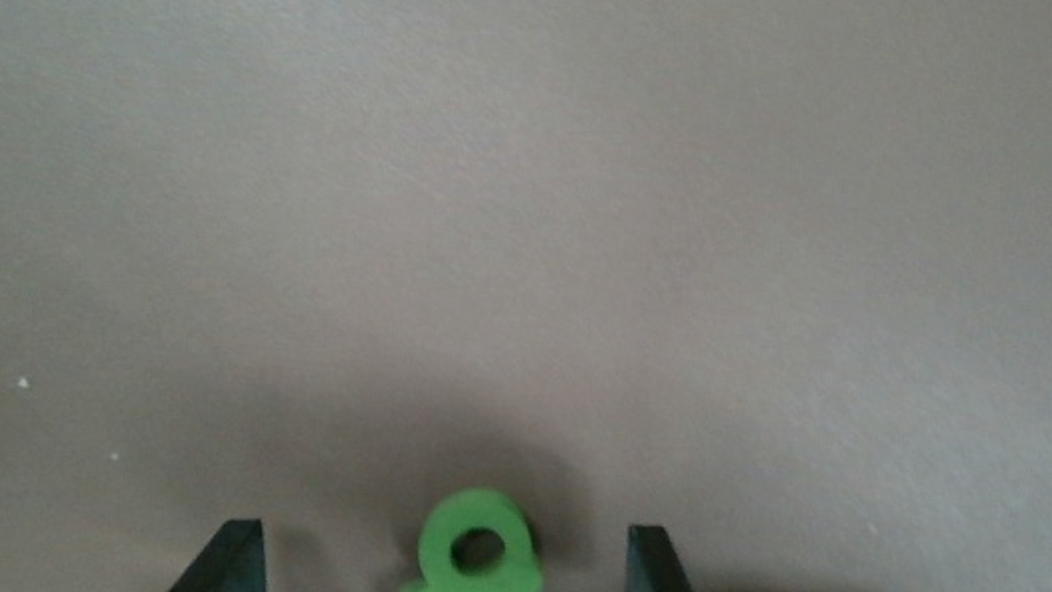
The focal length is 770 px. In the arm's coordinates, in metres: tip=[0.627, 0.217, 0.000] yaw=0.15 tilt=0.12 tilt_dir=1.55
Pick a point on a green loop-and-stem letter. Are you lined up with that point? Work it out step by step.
Green loop-and-stem letter: pixel (474, 561)
Spot straight below the gripper: (451, 555)
Offset right in the image ≈ 0.005 m
Offset up in the image ≈ -0.003 m
Image right, in the arm's axes = (cos(yaw), sin(yaw)) = (cos(0.15), sin(0.15)) = (0.989, 0.149)
Image up, in the arm's axes = (-sin(yaw), cos(yaw)) = (-0.149, 0.989)
Move = offset right × image right + offset up × image up = 0.005 × (0.989, 0.149) + (-0.003) × (-0.149, 0.989) = (0.005, -0.002) m
New position = tip + move = (0.627, 0.217) + (0.005, -0.002) = (0.632, 0.215) m
Length of the move = √(0.005² + (-0.002)²) = 0.005 m
Lined up (within 0.02 m)? 0.005 < 0.02, so yes
